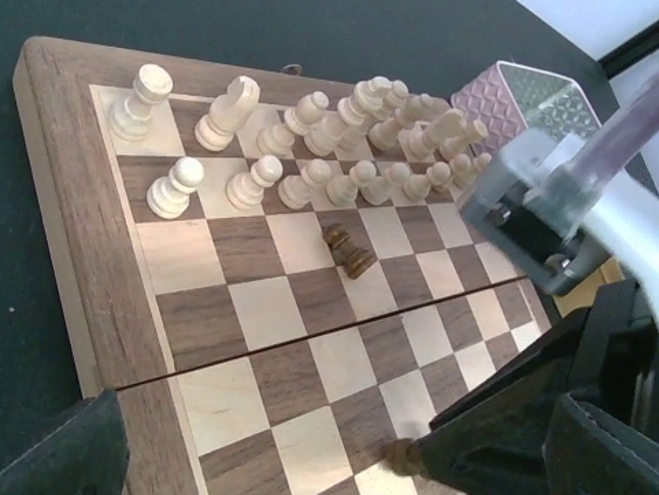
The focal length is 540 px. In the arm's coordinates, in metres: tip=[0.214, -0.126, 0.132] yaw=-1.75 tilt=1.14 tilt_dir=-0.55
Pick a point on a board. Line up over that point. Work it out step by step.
Board: pixel (221, 291)
Where the gripper would land: (130, 491)
Offset right in the picture ≈ 0.020 m
Offset up in the picture ≈ 0.075 m
Picture right, in the arm's axes = (cos(yaw), sin(yaw)) = (cos(-1.75), sin(-1.75)) = (-0.178, -0.984)
Picture up, in the arm's axes = (-sin(yaw), cos(yaw)) = (0.984, -0.178)
Move = offset right * picture right + offset up * picture up = 0.020 * (-0.178, -0.984) + 0.075 * (0.984, -0.178) = (0.070, -0.033) m
New position = tip + move = (0.214, -0.126) + (0.070, -0.033) = (0.284, -0.159) m
Length of the move = sqrt(0.070^2 + (-0.033)^2) = 0.077 m
Lined up already (within 0.02 m)? 0.077 >= 0.02, so no
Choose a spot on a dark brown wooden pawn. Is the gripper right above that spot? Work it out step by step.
Dark brown wooden pawn: pixel (355, 259)
Where the gripper would land: (130, 491)
Offset right in the picture ≈ 0.085 m
Offset up in the picture ≈ 0.111 m
Picture right, in the arm's axes = (cos(yaw), sin(yaw)) = (cos(-1.75), sin(-1.75)) = (-0.178, -0.984)
Picture up, in the arm's axes = (-sin(yaw), cos(yaw)) = (0.984, -0.178)
Move = offset right * picture right + offset up * picture up = 0.085 * (-0.178, -0.984) + 0.111 * (0.984, -0.178) = (0.094, -0.103) m
New position = tip + move = (0.214, -0.126) + (0.094, -0.103) = (0.308, -0.229) m
Length of the move = sqrt(0.094^2 + (-0.103)^2) = 0.139 m
Lined up (within 0.02 m)? 0.139 >= 0.02, so no
